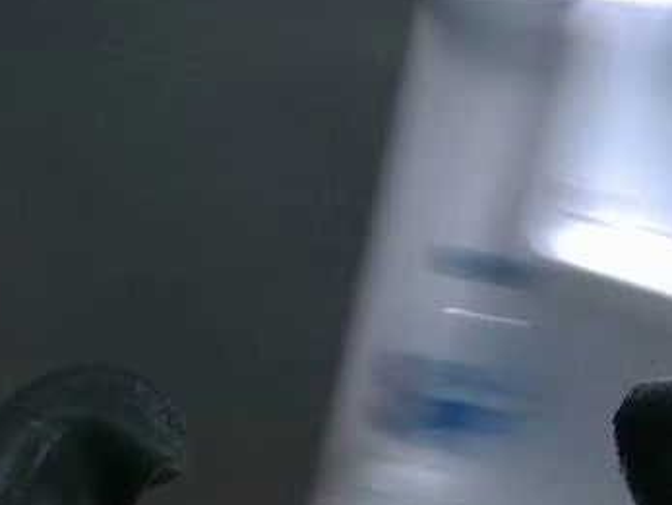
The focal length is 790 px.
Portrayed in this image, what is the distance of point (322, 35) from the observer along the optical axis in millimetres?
178

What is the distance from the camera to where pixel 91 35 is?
174 millimetres

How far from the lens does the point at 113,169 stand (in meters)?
0.180

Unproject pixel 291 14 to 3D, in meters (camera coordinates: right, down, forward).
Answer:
(-0.010, -0.051, 0.176)

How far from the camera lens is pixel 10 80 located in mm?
175

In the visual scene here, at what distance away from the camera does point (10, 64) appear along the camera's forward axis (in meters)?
0.174

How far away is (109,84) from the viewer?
0.177 m

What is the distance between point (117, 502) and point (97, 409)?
1.3 centimetres

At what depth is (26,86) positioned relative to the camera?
0.575ft

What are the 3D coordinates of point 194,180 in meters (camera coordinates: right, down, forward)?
(-0.032, -0.016, 0.182)

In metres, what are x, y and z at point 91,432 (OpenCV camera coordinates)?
(-0.025, 0.018, 0.080)

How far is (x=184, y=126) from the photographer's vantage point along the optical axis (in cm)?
17.9

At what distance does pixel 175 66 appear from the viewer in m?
0.177
